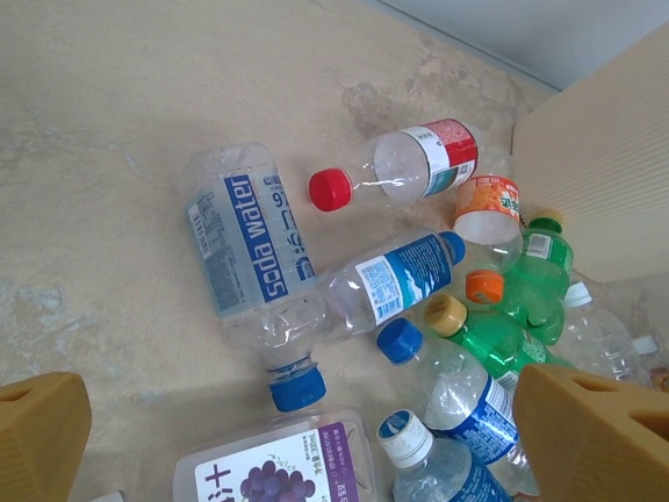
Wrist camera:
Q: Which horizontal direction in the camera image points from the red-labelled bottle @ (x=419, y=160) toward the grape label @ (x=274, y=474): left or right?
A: Left.
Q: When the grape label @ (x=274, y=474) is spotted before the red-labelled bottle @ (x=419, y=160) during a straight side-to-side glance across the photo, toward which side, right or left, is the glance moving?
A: Right.
